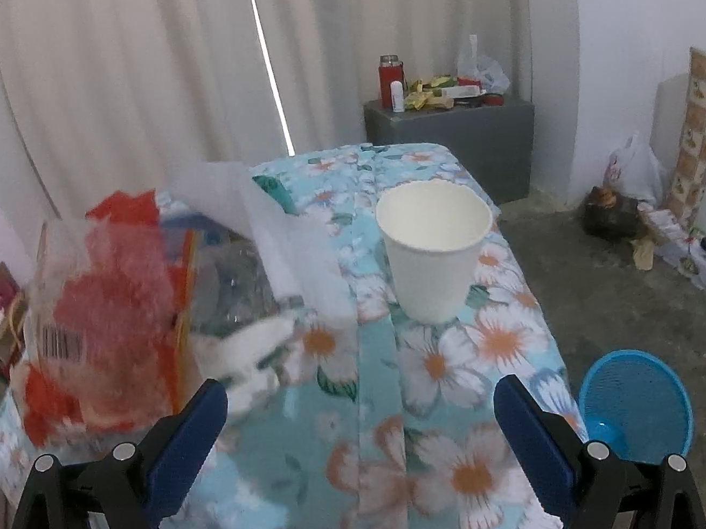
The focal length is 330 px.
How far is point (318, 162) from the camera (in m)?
0.46
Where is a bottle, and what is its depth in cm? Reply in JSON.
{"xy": [398, 106], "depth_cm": 93.2}
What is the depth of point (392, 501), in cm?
14.8
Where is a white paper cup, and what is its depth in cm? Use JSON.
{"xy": [434, 225], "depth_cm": 20.4}
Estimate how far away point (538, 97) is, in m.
1.00
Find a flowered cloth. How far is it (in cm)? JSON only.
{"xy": [374, 502], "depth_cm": 14.8}
